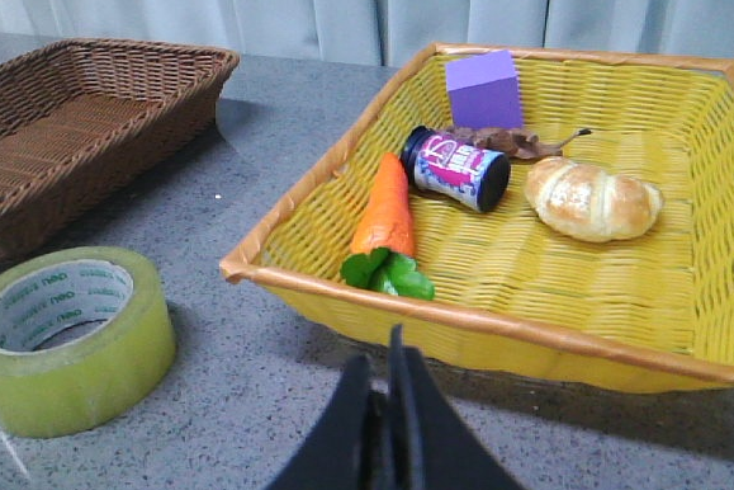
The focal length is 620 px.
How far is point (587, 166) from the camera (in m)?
0.444
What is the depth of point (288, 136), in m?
0.639
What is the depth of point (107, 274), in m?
0.389
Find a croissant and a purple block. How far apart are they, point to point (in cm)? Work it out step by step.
Croissant: at (593, 198), depth: about 42.4 cm
Purple block: at (484, 89), depth: about 53.2 cm
Difference across the image: about 11.2 cm
Depth difference = 53.2 - 42.4 = 10.8 cm
Straight-line distance = sqrt(difference across the image^2 + depth difference^2) = sqrt(11.2^2 + 10.8^2) = 15.6 cm
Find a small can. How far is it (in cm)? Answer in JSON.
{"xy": [454, 169], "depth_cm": 47.5}
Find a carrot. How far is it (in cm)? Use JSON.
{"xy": [383, 212], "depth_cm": 41.6}
